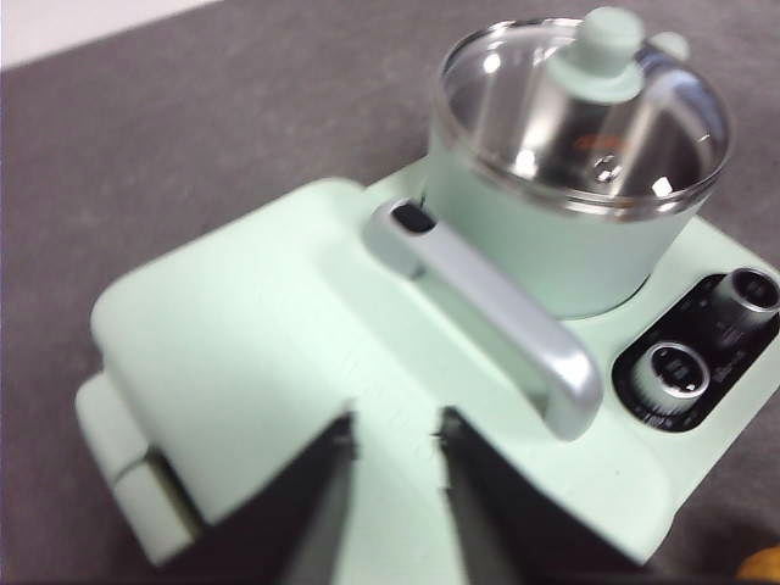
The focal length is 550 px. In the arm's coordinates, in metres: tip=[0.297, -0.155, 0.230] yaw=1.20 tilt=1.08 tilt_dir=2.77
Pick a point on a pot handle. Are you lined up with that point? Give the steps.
Pot handle: pixel (416, 244)
Spot straight below the gripper: (403, 574)
Gap right in the picture ≈ 0.008 m
Gap up in the picture ≈ 0.130 m
Picture right, in the arm's axes = (cos(yaw), sin(yaw)) = (cos(1.20), sin(1.20)) = (0.362, 0.932)
Picture up, in the arm's axes = (-sin(yaw), cos(yaw)) = (-0.932, 0.362)
Move = gap right × picture right + gap up × picture up = 0.008 × (0.362, 0.932) + 0.130 × (-0.932, 0.362) = (-0.118, 0.055) m
Goal = tip + move = (0.297, -0.155) + (-0.118, 0.055) = (0.179, -0.100) m
Length of the move = √((-0.118)² + 0.055²) = 0.130 m
Lined up (within 0.02 m)? 0.130 ≥ 0.02, so no
